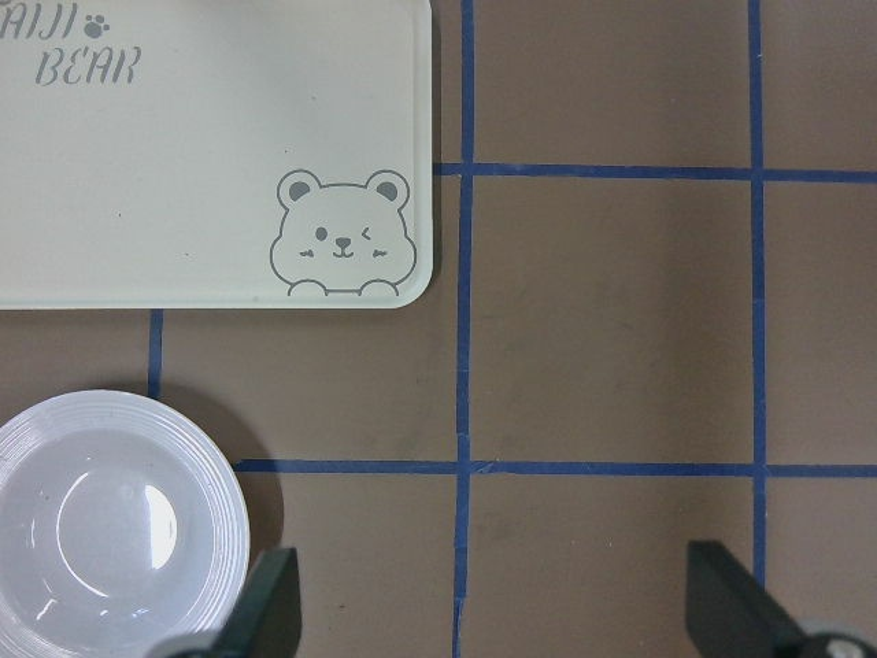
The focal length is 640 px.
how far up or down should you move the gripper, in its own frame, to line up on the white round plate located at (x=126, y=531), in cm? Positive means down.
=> 13.7
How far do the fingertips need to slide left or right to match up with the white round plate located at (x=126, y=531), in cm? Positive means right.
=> -25.9
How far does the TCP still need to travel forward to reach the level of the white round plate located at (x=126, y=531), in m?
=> 0.323
